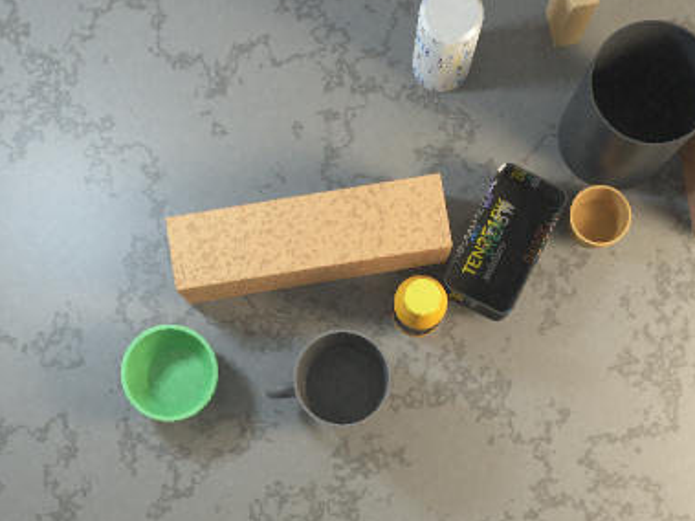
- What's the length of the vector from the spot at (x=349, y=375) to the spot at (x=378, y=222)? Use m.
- Roughly 0.151 meters
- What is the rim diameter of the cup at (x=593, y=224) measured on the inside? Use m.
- Roughly 0.050 meters
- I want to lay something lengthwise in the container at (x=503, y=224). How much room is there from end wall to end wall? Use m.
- Roughly 0.122 meters
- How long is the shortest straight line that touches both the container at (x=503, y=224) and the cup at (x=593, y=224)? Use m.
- Roughly 0.005 meters
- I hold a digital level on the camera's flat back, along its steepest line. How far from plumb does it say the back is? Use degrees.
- Roughly 80 degrees
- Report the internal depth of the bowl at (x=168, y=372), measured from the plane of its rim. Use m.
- Roughly 0.041 meters
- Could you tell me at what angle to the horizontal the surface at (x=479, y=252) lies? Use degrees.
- Roughly 0 degrees
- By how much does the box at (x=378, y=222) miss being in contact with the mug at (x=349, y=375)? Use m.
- Roughly 0.056 meters
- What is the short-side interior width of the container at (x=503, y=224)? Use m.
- Roughly 0.063 meters
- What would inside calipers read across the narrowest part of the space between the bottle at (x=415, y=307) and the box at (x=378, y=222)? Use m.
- Roughly 0.019 meters
